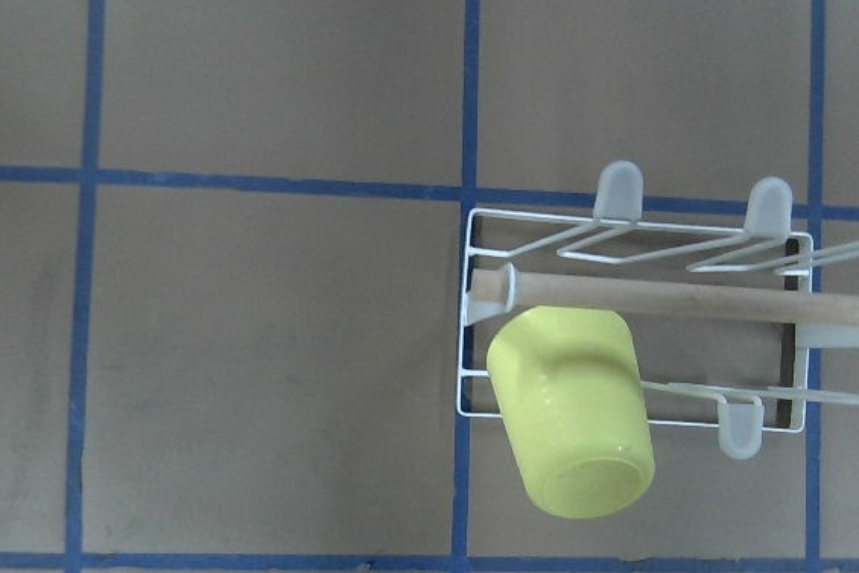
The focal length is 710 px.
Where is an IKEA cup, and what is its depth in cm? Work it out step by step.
Pixel: (564, 373)
Edge pixels: (506, 424), (641, 397)
Apparent size = √((641 − 506)² + (424 − 397)²) = 138 px
Actual size ≈ 6.4 cm
Depth = focal length × actual size / apparent size = 710 × 6.4 / 138 = 32.9 cm
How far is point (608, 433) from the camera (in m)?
0.30
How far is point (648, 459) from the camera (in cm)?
31.0
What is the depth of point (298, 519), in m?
0.45
